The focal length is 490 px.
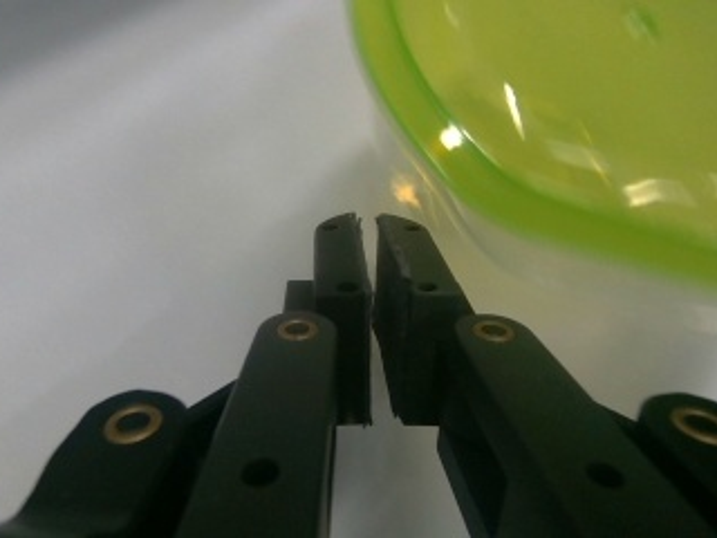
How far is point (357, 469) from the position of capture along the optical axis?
0.352ft

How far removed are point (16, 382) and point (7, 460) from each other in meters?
0.02

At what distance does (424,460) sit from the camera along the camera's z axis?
0.358 feet

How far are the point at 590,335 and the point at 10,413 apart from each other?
14.1 centimetres

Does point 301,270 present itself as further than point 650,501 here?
Yes

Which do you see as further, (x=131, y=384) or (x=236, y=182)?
(x=236, y=182)

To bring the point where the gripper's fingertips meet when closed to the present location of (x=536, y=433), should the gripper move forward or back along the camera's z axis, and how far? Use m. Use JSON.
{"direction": "back", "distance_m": 0.051}

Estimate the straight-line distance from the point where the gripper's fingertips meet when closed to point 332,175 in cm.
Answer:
3.6

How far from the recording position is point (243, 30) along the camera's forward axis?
0.495ft

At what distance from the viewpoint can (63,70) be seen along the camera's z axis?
0.438ft

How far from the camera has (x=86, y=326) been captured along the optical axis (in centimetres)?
10.8

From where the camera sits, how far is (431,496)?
10.8 cm

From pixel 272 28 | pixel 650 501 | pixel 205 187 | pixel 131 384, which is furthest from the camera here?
pixel 272 28

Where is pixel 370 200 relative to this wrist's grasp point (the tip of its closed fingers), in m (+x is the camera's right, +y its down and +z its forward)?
(0.004, -0.014, 0.022)

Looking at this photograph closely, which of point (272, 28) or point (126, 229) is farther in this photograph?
point (272, 28)

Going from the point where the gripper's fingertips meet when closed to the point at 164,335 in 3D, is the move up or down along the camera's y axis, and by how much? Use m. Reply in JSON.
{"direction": "down", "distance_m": 0.020}

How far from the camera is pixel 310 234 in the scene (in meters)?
0.13

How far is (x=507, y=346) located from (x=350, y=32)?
125 millimetres

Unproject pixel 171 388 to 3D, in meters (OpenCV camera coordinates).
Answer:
(-0.042, 0.027, 0.106)

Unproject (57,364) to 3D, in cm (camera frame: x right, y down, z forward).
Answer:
(-6.7, 2.1, 10.4)

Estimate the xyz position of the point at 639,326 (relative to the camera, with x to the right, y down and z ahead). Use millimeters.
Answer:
(78, 16, 139)

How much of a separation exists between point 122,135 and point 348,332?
3.55 inches

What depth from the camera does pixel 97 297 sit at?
11.1cm

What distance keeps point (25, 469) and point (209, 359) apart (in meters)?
0.04

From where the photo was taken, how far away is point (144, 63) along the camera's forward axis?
13.9cm

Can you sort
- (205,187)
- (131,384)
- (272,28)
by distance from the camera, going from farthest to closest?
(272,28)
(205,187)
(131,384)

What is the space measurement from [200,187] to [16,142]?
0.05m
